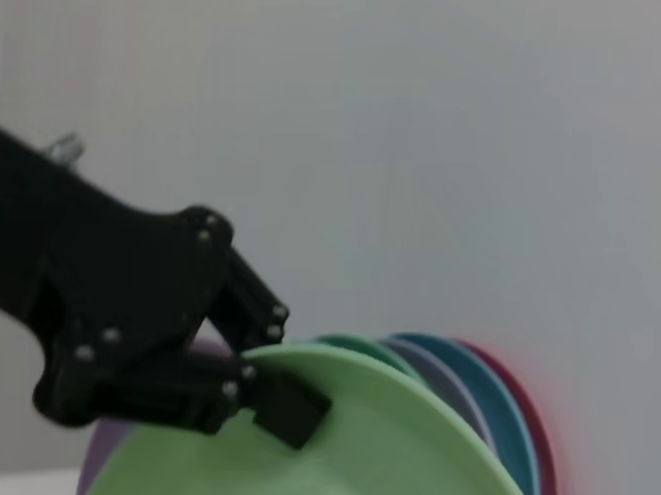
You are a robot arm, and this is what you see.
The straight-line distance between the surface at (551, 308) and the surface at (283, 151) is 30.8 cm.
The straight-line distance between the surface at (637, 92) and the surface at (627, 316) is 13.8 cm.
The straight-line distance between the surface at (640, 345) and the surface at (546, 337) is 6.4 cm.
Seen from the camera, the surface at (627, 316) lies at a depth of 48.6 cm.
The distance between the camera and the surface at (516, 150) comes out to 55.4 cm.
